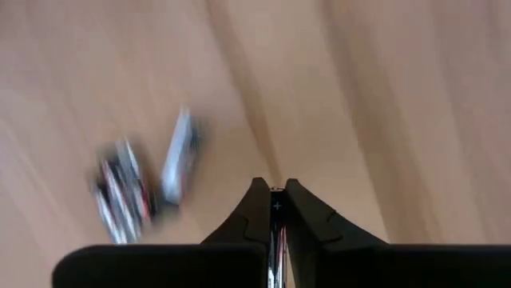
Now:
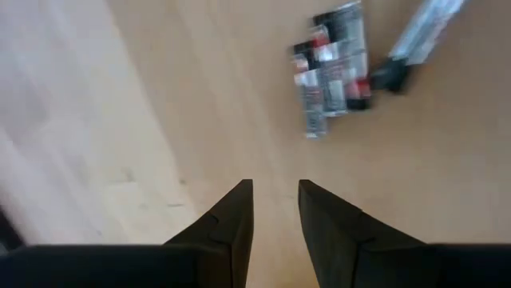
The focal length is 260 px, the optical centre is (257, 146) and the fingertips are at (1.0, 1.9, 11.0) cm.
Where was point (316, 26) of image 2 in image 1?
[104, 162]
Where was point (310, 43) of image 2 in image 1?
[104, 180]
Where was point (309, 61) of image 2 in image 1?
[106, 196]
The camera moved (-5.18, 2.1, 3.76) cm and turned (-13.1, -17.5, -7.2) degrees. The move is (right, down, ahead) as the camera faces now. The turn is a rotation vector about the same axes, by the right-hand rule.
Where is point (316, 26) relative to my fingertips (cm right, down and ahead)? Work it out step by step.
Match in image 1: (104, 162)
Lens distortion: small
Without the rotation = (104, 162) rotated by (13.1, 17.5, 7.2) degrees = (198, 91)
Shift in x = 198 - 316 = -118 px
Pixels from centre = 198 - 257 = -59 px
Depth = (focal length * move right - pixels from centre * move ahead) / shift = (260 * (-5.18) - (-59) * 3.76) / (-118) = (-1346.8 - (-221.84)) / (-118) = -1124.96 / (-118) = 9.5 cm
Right of the camera = (x - centre x) * depth / focal length = (316 - 257) * 9.5 / 260 = 2.2 cm
Down from the camera = (y - centre y) * depth / focal length = (26 - 146) * 9.5 / 260 = -4.4 cm
From the fingertips = (right, down, depth) - fingertips = (2.2, -4.4, 9.5) - (1.0, 1.9, 11.0) = (1.2, -6.3, -1.5) cm
Between the fingers? no
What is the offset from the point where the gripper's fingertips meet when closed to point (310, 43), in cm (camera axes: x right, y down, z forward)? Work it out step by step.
Match in image 1: (104, 180)
Lens distortion: small
Without the rotation = (104, 180) rotated by (13.1, 17.5, 7.2) degrees = (198, 107)
Shift in x = 198 - 310 = -112 px
Pixels from centre = 198 - 257 = -59 px
Depth = (focal length * move right - pixels from centre * move ahead) / shift = (260 * (-5.18) - (-59) * 3.76) / (-112) = (-1346.8 - (-221.84)) / (-112) = -1124.96 / (-112) = 10.0 cm
Right of the camera = (x - centre x) * depth / focal length = (310 - 257) * 10.0 / 260 = 2.0 cm
Down from the camera = (y - centre y) * depth / focal length = (43 - 146) * 10.0 / 260 = -4.0 cm
From the fingertips = (right, down, depth) - fingertips = (2.0, -4.0, 10.0) - (1.0, 1.9, 11.0) = (1.0, -5.9, -1.0) cm
Between the fingers? no
